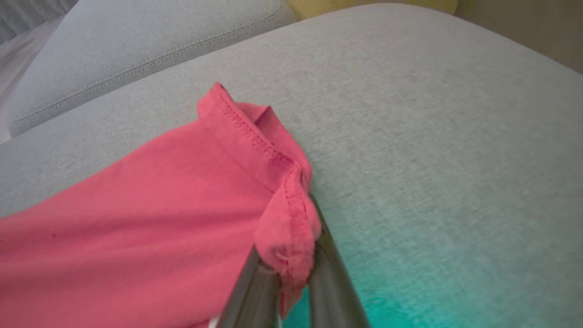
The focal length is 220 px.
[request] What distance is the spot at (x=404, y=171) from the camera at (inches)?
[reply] 4.5 in
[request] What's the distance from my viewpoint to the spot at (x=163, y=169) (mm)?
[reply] 122 mm
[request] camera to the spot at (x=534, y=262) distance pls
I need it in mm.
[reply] 86 mm
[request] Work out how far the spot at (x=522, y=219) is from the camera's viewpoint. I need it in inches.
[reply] 3.8 in
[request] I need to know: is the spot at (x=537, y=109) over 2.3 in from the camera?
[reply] Yes
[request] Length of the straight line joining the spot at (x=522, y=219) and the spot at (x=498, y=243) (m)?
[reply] 0.019 m
